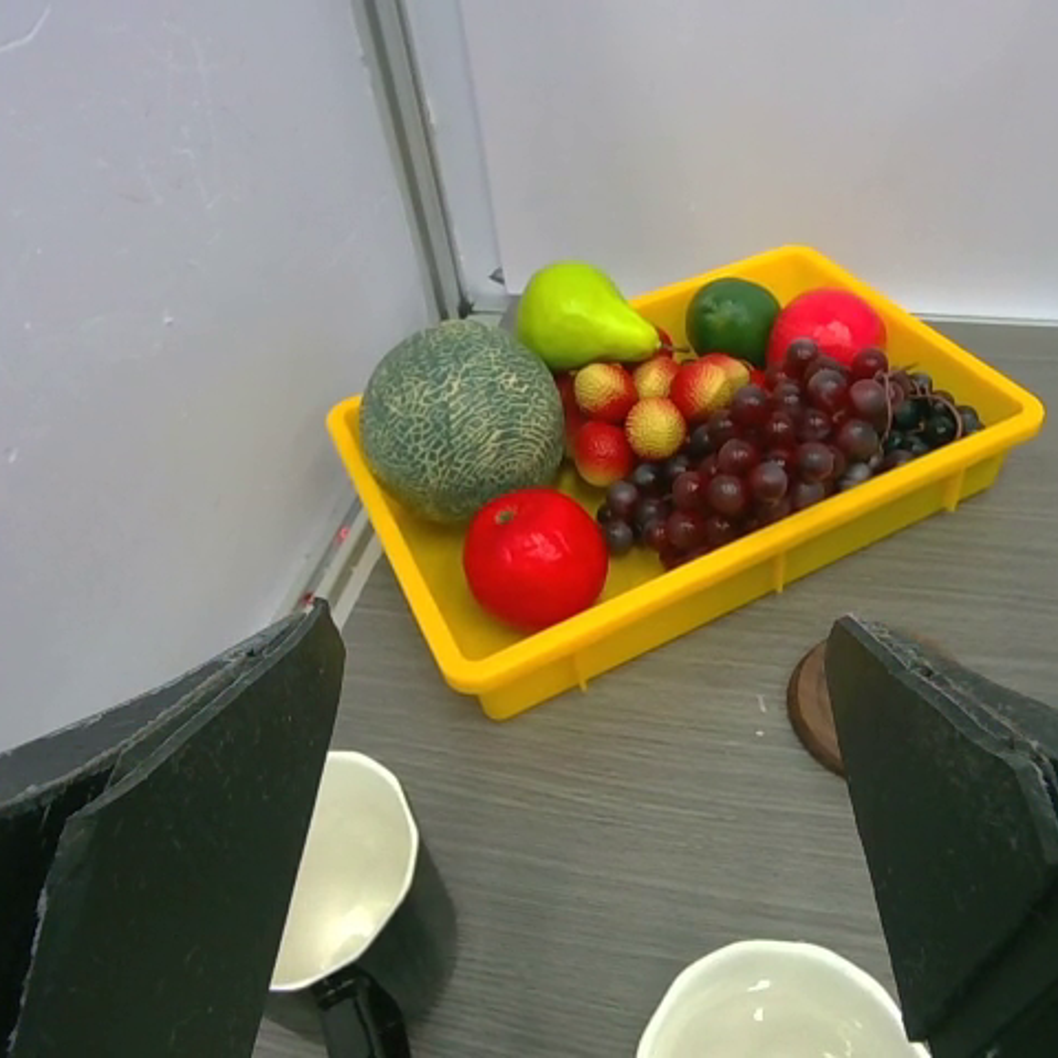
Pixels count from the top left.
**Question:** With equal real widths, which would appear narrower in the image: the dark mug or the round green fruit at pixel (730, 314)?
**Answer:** the round green fruit

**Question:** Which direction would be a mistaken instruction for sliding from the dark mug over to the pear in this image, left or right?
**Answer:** left

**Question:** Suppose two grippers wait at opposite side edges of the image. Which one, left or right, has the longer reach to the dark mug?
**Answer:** right

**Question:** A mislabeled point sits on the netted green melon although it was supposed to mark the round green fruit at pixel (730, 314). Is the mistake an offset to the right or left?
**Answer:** left

